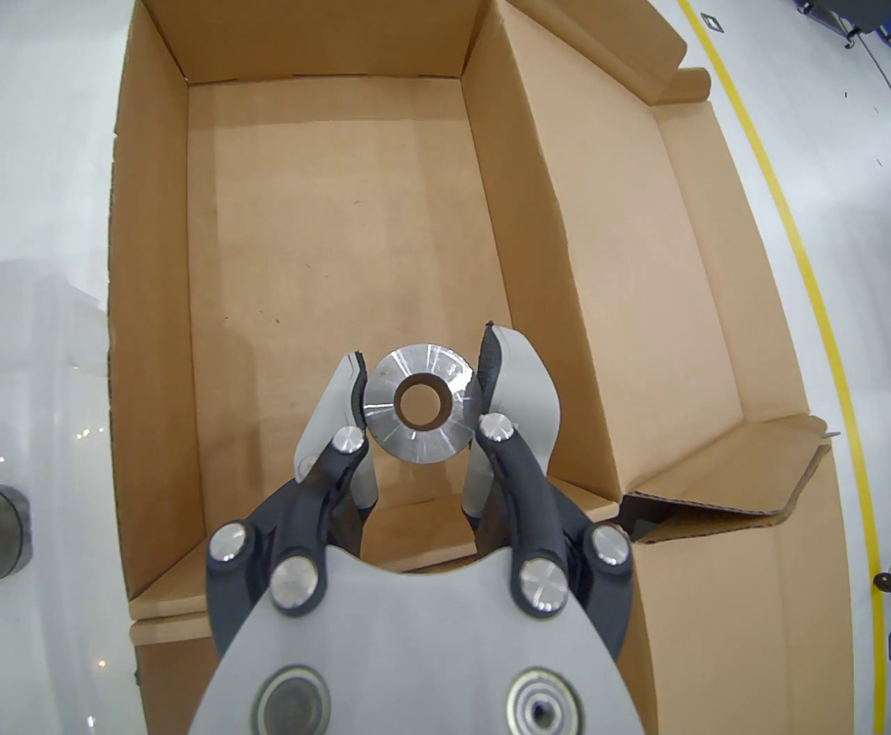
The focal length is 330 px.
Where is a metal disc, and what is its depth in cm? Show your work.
Position in the image: (434, 366)
Edges: (406, 461), (437, 345)
Apparent span = √((437 − 406)² + (461 − 345)²) = 120 px
True span ≈ 4.1 cm
Distance = focal length × true span / apparent span = 330 × 4.1 / 120 = 11.3 cm
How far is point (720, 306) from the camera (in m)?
0.28
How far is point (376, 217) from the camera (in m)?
0.23
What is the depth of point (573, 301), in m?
0.17
